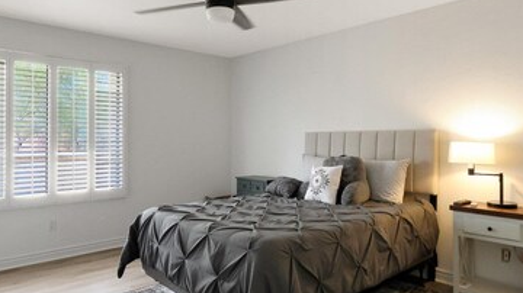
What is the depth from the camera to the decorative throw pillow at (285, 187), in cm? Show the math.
Opposite edges: (267, 184), (299, 190)
Actual size across the line of sight ≈ 35.5 cm
Size in pixels = √((299 − 267)² + (190 − 184)²) = 33 px
Focal length ≈ 390 px
Distance = focal length × actual size ÷ size in pixels = 390 × 35.5 ÷ 33 = 419.5 cm
